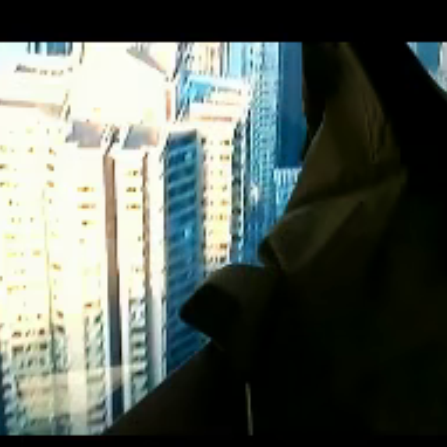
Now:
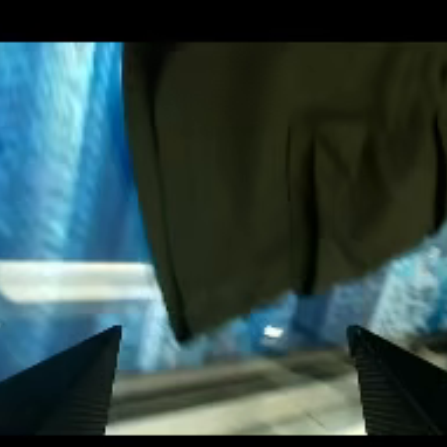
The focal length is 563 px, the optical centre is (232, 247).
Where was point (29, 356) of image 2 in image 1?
out of view
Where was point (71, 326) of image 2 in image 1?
out of view
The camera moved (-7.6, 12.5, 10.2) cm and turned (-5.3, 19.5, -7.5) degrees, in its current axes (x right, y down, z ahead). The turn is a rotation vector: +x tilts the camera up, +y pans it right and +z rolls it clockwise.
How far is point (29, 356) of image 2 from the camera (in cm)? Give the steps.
In image 1: out of view, so can't triangulate
Estimated depth ≈ 27.9 cm
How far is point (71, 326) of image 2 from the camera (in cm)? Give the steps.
In image 1: out of view, so can't triangulate
Estimated depth ≈ 28.7 cm
